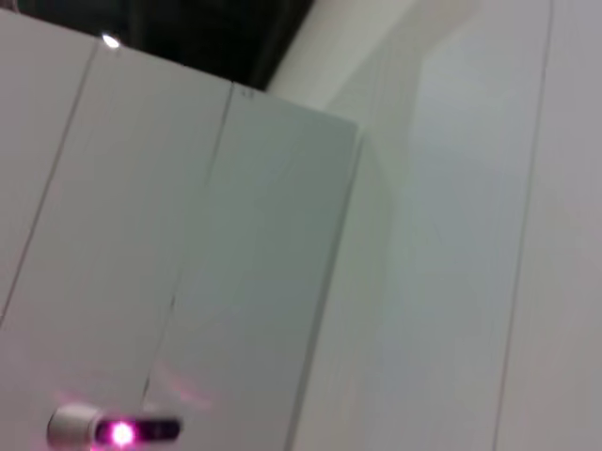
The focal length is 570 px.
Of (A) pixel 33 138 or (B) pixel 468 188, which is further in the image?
(A) pixel 33 138

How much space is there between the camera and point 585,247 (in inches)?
22.83

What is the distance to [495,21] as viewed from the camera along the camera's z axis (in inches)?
35.32

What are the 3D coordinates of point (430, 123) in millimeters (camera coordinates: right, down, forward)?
(222, -189, 1030)

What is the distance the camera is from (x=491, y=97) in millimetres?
843

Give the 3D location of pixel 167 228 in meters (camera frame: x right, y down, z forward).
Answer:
(-0.338, 0.001, 1.381)

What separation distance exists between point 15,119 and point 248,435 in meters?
0.930

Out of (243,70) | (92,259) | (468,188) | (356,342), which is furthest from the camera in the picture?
(243,70)

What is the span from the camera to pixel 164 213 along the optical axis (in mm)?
1387

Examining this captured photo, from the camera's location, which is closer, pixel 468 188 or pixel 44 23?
pixel 468 188

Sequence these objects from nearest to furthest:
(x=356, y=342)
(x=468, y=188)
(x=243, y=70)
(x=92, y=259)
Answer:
1. (x=468, y=188)
2. (x=356, y=342)
3. (x=92, y=259)
4. (x=243, y=70)

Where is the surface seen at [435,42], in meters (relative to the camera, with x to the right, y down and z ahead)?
(0.252, -0.365, 1.124)

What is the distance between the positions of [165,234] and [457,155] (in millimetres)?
765

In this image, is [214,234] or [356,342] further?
[214,234]

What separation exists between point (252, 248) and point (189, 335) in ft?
0.835

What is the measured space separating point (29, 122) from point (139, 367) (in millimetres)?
645

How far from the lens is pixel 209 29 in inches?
164.56

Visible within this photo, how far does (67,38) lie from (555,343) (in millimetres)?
1347

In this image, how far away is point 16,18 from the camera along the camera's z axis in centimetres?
142.7

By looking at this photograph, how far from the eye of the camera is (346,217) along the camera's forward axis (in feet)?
4.571

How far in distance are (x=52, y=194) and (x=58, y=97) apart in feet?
0.812

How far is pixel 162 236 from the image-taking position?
1.375m

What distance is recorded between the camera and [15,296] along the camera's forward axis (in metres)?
1.302
